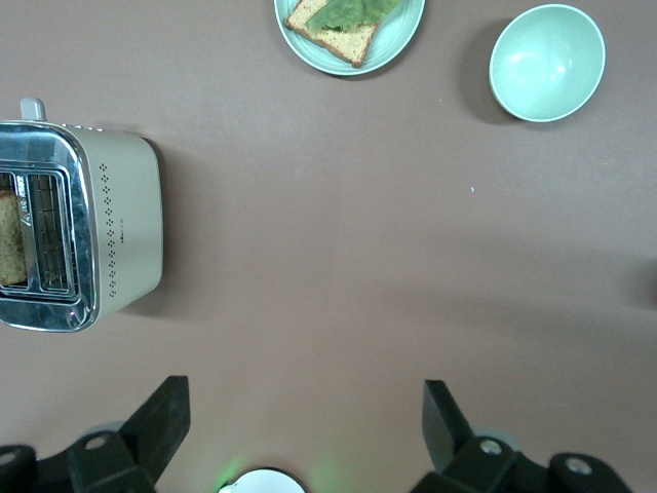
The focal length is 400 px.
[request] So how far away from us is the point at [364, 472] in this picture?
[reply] about 69.1 cm
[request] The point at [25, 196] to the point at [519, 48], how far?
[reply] about 63.4 cm
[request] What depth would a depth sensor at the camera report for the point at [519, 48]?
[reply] about 51.7 cm
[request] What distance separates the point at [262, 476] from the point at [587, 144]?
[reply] about 74.1 cm
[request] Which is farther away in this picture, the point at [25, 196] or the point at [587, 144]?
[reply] the point at [587, 144]
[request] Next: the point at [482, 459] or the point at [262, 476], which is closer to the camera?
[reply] the point at [482, 459]
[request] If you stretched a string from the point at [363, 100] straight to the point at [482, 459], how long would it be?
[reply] about 53.7 cm
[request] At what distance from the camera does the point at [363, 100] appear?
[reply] about 56.5 cm
